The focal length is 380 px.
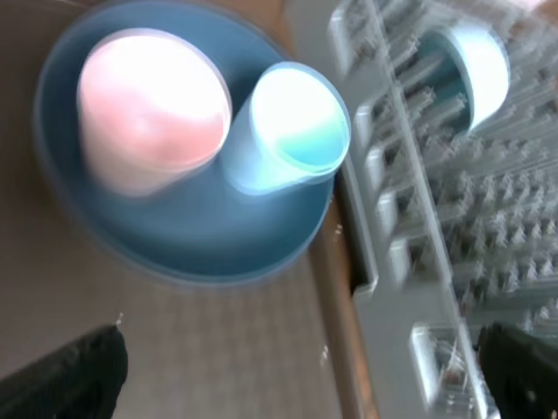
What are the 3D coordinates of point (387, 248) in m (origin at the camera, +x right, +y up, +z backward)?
(0.090, -0.032, -0.309)

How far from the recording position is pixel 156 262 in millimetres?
235

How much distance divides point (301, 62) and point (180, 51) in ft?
0.62

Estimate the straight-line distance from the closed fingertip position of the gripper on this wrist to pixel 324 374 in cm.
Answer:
23.8

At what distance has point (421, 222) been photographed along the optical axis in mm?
289

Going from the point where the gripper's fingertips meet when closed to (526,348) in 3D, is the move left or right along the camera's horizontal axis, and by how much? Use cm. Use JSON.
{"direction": "right", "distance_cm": 4.5}

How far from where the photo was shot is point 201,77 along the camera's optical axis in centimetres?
22.1

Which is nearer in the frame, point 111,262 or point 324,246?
point 111,262

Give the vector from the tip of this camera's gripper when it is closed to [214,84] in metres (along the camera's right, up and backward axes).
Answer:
(-0.042, 0.107, -0.127)

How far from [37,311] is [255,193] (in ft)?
0.53

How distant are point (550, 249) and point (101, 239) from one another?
1.932 ft

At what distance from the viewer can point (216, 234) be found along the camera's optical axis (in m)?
0.29

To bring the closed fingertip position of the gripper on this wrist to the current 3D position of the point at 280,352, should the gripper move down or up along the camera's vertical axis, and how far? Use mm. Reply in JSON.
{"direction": "down", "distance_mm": 77}

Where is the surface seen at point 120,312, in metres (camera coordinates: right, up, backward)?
(-0.100, -0.065, -0.244)

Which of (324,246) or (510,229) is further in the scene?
(510,229)

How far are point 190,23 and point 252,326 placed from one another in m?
0.23

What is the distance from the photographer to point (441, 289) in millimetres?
271

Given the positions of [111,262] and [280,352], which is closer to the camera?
[111,262]

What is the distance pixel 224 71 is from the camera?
31.0cm

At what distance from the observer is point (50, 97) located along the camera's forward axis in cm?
21.3

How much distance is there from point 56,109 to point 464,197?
16.73 inches

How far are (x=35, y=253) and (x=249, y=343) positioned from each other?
152 millimetres

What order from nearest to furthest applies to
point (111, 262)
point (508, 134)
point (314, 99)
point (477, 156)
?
point (111, 262)
point (314, 99)
point (477, 156)
point (508, 134)

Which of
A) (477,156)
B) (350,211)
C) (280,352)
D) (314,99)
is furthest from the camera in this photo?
(477,156)

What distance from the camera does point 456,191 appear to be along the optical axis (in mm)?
452

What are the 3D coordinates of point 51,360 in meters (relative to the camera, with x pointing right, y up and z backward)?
(-0.046, -0.030, -0.078)

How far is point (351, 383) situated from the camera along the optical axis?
1.043ft
